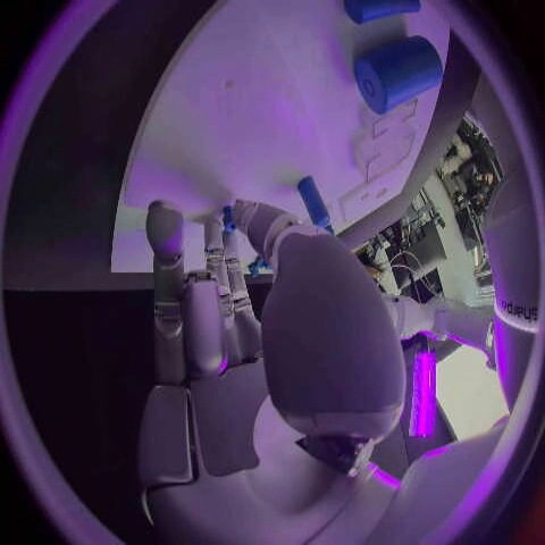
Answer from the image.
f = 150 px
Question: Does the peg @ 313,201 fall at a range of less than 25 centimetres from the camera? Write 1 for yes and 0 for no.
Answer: 1

